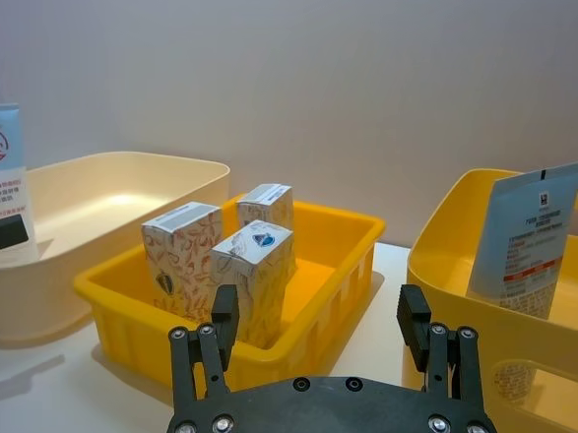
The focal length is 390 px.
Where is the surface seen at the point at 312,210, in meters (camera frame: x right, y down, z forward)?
(0.027, -0.007, 0.438)

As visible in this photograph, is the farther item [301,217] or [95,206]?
[95,206]

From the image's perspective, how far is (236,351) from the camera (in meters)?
0.23

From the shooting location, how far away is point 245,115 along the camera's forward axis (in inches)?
21.41

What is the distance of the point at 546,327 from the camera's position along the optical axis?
0.17 metres

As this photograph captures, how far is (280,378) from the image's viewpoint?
0.758 feet

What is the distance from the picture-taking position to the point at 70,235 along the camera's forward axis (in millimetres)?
523

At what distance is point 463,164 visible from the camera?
1.469ft

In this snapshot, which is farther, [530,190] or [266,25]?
[266,25]

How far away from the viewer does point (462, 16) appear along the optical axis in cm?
39.8

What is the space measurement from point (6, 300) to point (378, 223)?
332 mm

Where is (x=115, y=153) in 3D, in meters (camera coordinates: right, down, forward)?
(-0.281, -0.103, 0.631)

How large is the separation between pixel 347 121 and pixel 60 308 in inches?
14.48

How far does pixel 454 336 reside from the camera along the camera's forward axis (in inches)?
5.72

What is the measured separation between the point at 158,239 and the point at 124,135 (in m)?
0.42

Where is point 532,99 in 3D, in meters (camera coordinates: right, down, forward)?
(0.254, -0.122, 0.398)

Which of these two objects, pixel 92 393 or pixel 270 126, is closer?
pixel 92 393

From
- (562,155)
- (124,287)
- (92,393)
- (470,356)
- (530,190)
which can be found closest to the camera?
(470,356)

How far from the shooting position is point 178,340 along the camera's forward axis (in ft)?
0.47

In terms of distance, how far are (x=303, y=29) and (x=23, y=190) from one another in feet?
1.21

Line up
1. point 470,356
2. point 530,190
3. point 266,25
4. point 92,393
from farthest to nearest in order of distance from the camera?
point 266,25 → point 92,393 → point 530,190 → point 470,356

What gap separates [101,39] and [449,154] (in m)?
0.54

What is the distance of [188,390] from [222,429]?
2.3cm
